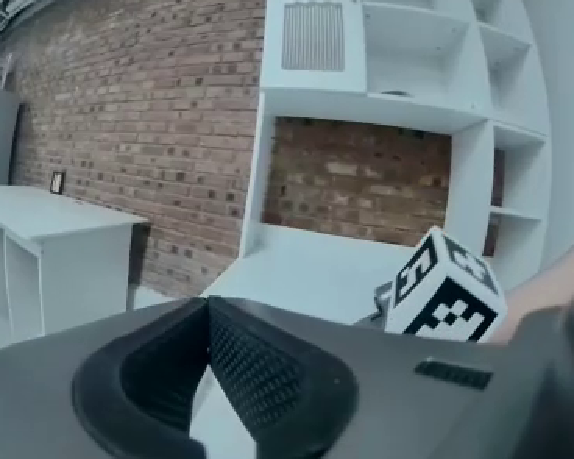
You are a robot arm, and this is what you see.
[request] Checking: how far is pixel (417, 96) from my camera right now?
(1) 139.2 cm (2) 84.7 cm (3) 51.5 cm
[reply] 2
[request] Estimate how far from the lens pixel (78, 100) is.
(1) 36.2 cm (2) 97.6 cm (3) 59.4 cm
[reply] 2
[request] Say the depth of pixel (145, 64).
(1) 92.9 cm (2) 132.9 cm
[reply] 1
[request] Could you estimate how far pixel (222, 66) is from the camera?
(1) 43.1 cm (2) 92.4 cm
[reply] 2
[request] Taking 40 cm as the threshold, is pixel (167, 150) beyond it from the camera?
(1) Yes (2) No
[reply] 1
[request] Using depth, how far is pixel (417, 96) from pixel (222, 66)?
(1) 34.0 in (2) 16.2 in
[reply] 1
